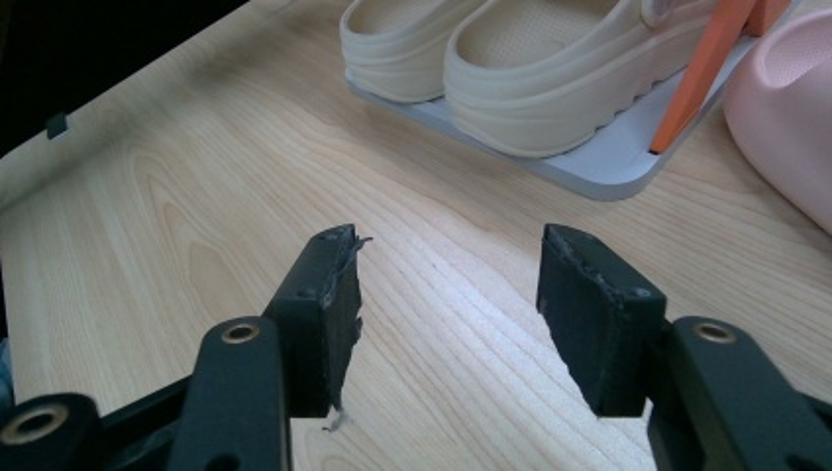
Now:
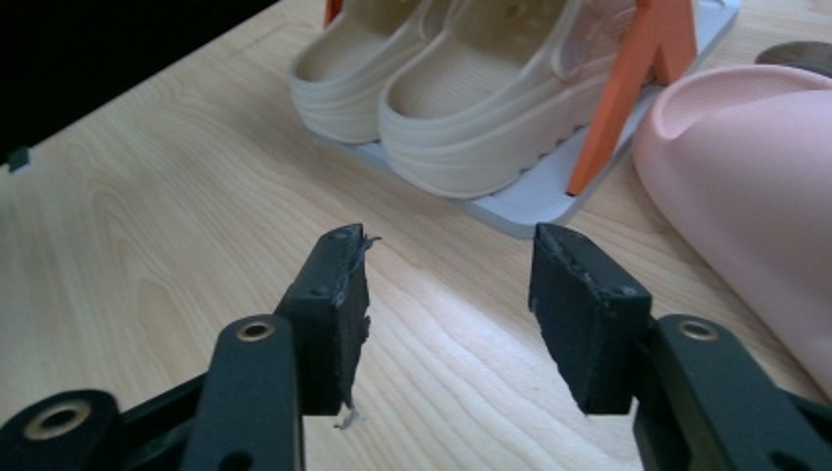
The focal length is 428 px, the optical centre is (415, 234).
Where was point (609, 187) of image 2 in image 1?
[693, 145]
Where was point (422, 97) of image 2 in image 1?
[489, 48]
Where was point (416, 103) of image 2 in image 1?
[483, 54]
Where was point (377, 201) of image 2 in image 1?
[435, 162]
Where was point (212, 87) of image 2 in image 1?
[248, 50]
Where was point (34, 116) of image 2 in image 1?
[69, 82]
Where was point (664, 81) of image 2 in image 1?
[757, 30]
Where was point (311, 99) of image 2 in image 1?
[363, 53]
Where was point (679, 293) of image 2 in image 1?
[782, 256]
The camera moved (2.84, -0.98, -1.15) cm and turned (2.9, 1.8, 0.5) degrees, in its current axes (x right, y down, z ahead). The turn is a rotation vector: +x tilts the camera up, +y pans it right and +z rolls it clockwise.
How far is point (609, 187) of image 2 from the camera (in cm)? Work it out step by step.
Same point in image 1: (693, 145)
Lens distortion: small
With the camera's turn undone = (693, 145) rotated by (-2.9, -1.8, -0.5) degrees = (671, 167)
Disparity in x = 671 - 609 = 62 px
Pixels from centre = 671 - 415 = 256 px
Depth = (focal length × move right - pixels from centre × move ahead) / disparity = (428 × 2.84 - 256 × (-1.15)) / 62 = (1215.52 - (-294.4)) / 62 = 1509.92 / 62 = 24.4 cm
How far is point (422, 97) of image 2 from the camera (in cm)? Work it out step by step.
Same point in image 1: (489, 48)
Lens distortion: small
With the camera's turn undone = (489, 48) rotated by (-2.9, -1.8, -0.5) degrees = (472, 73)
Disparity in x = 472 - 422 = 50 px
Pixels from centre = 472 - 415 = 57 px
Depth = (focal length × move right - pixels from centre × move ahead) / disparity = (428 × 2.84 - 57 × (-1.15)) / 50 = (1215.52 - (-65.55)) / 50 = 1281.07 / 50 = 25.6 cm
